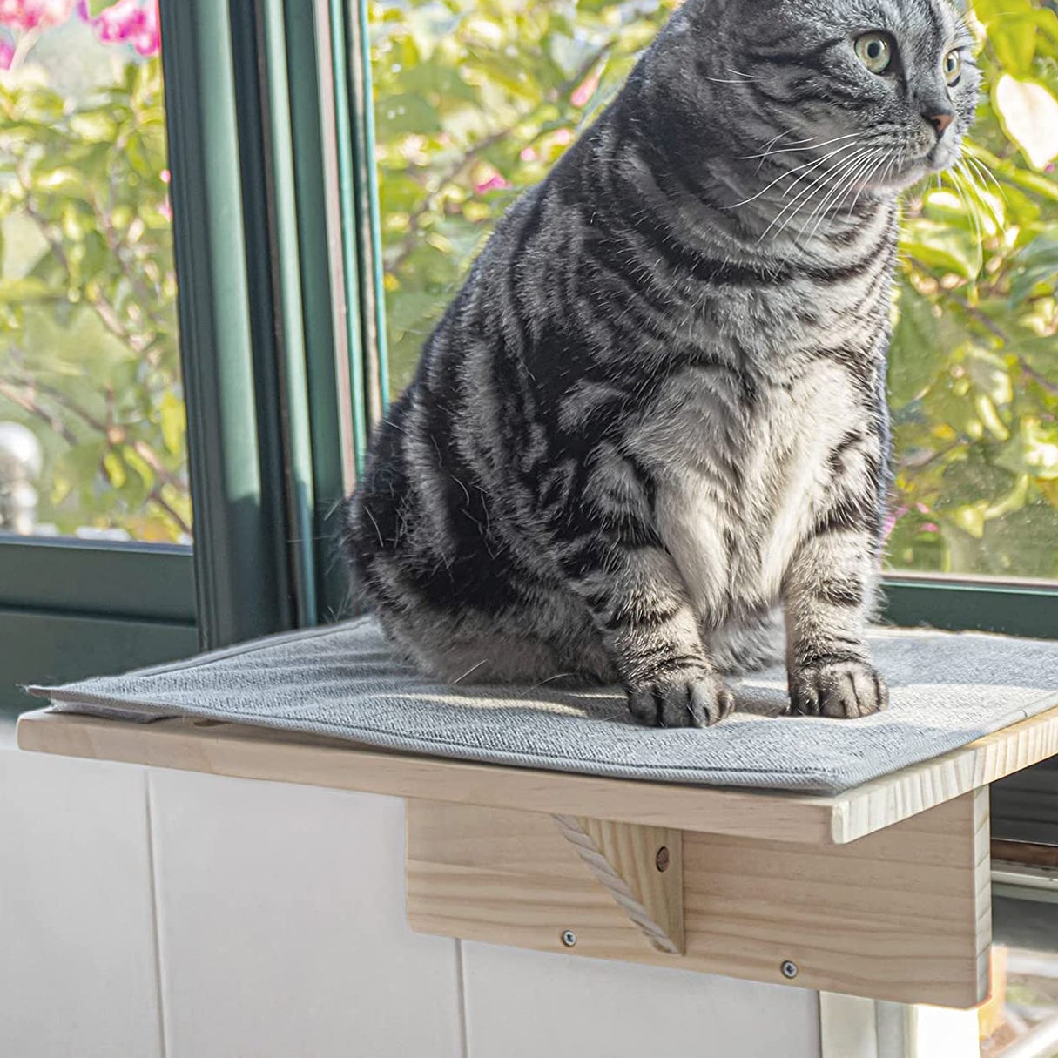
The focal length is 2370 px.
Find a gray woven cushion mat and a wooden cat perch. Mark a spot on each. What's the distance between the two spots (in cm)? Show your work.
Gray woven cushion mat: at (603, 724), depth ≈ 100.1 cm
Wooden cat perch: at (678, 851), depth ≈ 106.0 cm
Difference across the image ≈ 7.2 cm
Depth difference = 106.0 - 100.1 = 5.9 cm
Total distance = √(difference across the image² + depth difference²) = √(7.2² + 5.9²) = 9.3 cm
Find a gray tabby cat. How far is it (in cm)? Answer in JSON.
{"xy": [689, 351], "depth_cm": 101.0}
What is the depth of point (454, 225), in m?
1.325
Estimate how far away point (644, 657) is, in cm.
101.5
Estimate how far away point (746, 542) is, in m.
1.054
